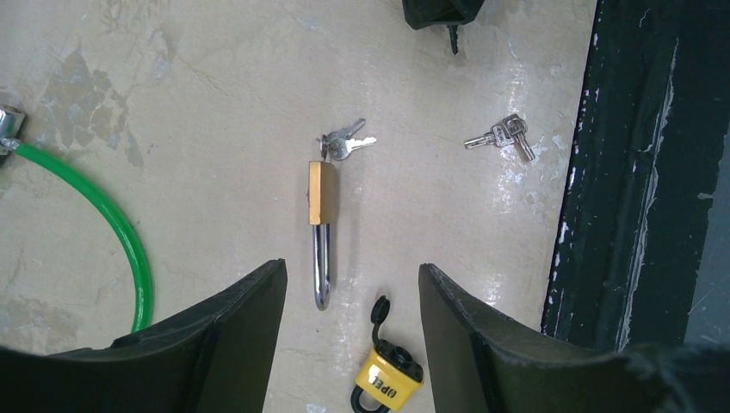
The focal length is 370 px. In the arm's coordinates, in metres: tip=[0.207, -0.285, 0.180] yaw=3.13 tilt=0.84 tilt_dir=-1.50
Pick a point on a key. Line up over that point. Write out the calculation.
Key: at (341, 146)
Where the gripper would land: (377, 237)
Offset right in the picture ~ -0.031 m
Offset up in the picture ~ 0.076 m
Picture right, in the arm's axes = (cos(yaw), sin(yaw)) = (cos(3.13), sin(3.13)) = (-1.000, 0.012)
Picture up, in the arm's axes = (-sin(yaw), cos(yaw)) = (-0.012, -1.000)
Move = offset right * picture right + offset up * picture up = -0.031 * (-1.000, 0.012) + 0.076 * (-0.012, -1.000) = (0.030, -0.076) m
New position = tip + move = (0.207, -0.285) + (0.030, -0.076) = (0.237, -0.361) m
Distance to move = sqrt(0.030**2 + (-0.076)**2) = 0.082 m
Already lined up (within 0.02 m)? 0.082 >= 0.02, so no
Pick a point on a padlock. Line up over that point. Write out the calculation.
Padlock: at (388, 379)
Where the gripper would land: (377, 237)
Offset right in the picture ~ 0.011 m
Offset up in the picture ~ -0.111 m
Picture right, in the arm's axes = (cos(yaw), sin(yaw)) = (cos(3.13), sin(3.13)) = (-1.000, 0.012)
Picture up, in the arm's axes = (-sin(yaw), cos(yaw)) = (-0.012, -1.000)
Move = offset right * picture right + offset up * picture up = 0.011 * (-1.000, 0.012) + (-0.111) * (-0.012, -1.000) = (-0.010, 0.111) m
New position = tip + move = (0.207, -0.285) + (-0.010, 0.111) = (0.197, -0.174) m
Distance to move = sqrt((-0.010)**2 + 0.111**2) = 0.111 m
Already lined up (within 0.02 m)? 0.111 >= 0.02, so no
